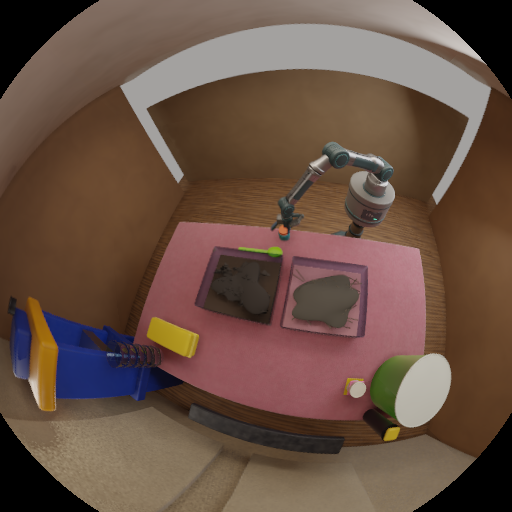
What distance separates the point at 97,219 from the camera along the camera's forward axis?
1.51m

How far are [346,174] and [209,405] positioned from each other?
3.46m

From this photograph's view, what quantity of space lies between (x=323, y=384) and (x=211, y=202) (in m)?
2.75

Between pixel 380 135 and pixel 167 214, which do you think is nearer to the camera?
pixel 380 135

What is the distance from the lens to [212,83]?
4.693 ft

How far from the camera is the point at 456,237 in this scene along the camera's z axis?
122.7 centimetres

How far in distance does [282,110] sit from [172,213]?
7.674 ft

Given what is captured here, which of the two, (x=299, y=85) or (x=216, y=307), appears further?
(x=299, y=85)

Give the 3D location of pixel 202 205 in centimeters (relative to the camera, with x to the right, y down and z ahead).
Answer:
(-86.8, -81.9, 276.9)

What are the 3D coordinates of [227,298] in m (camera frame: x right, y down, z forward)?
(-0.180, 0.269, 1.112)

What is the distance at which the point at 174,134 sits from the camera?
2.21 m

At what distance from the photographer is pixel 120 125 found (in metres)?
1.40

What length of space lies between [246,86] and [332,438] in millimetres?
3116

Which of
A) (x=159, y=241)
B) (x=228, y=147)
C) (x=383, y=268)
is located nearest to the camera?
(x=383, y=268)

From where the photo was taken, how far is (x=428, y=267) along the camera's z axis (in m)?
1.59

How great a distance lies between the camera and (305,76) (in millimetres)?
1194

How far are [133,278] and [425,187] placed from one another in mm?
4655

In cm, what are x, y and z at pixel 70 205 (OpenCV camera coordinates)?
(-194.8, -53.0, 112.2)

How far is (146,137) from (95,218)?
1363 millimetres

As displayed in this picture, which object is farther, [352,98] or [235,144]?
[235,144]

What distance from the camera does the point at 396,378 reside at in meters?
0.53

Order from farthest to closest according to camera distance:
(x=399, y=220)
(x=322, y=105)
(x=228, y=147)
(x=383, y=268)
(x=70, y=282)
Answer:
(x=228, y=147) → (x=399, y=220) → (x=322, y=105) → (x=70, y=282) → (x=383, y=268)

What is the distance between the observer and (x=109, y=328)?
1232 millimetres
